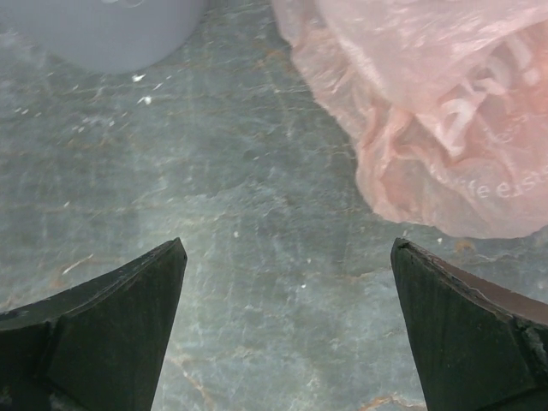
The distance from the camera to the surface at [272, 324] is 34 centimetres.
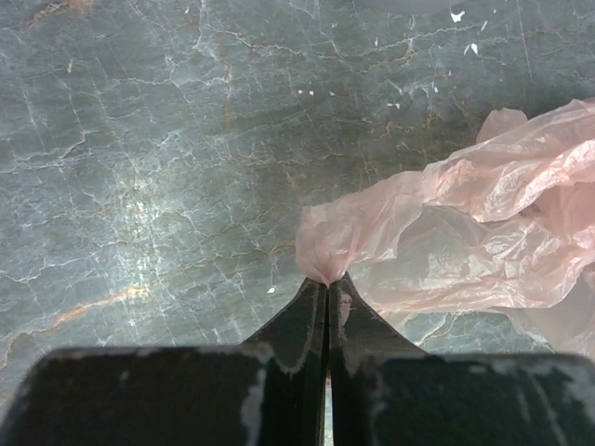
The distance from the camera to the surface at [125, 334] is 26 centimetres.
